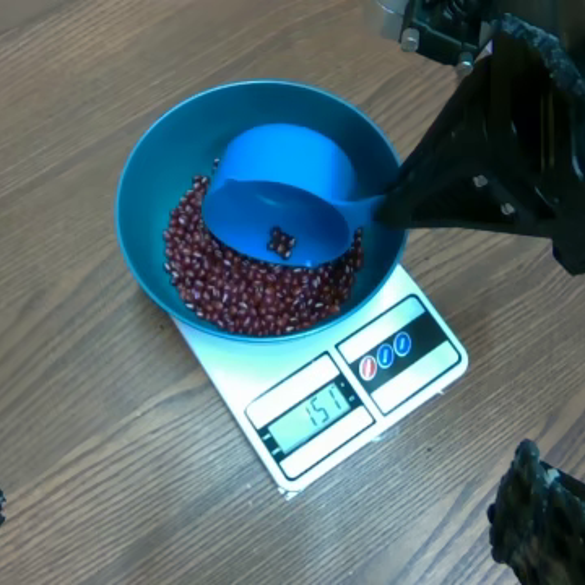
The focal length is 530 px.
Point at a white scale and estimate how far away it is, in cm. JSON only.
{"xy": [320, 389], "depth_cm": 34.4}
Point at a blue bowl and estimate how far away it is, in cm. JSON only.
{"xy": [190, 135], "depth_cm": 34.1}
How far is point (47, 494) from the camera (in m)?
0.343
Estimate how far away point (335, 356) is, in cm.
35.0
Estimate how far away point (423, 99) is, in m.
0.447
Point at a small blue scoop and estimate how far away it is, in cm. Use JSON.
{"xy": [283, 186], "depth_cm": 26.3}
